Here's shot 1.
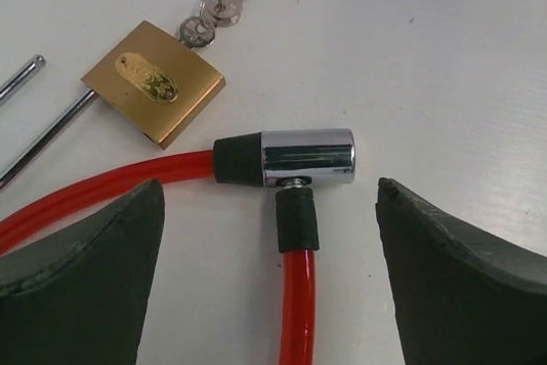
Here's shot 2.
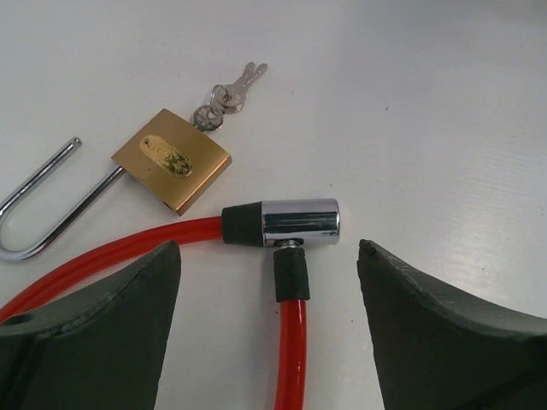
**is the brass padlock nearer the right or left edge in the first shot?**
Left.

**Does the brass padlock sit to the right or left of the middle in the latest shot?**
Left.

